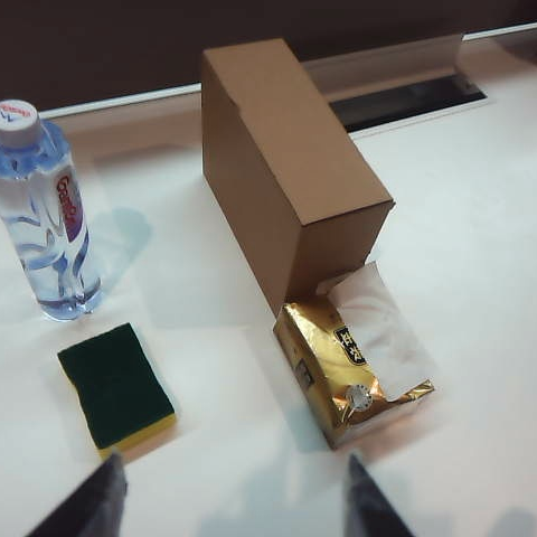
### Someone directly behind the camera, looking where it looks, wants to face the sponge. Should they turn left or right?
left

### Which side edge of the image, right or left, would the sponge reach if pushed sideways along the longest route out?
right

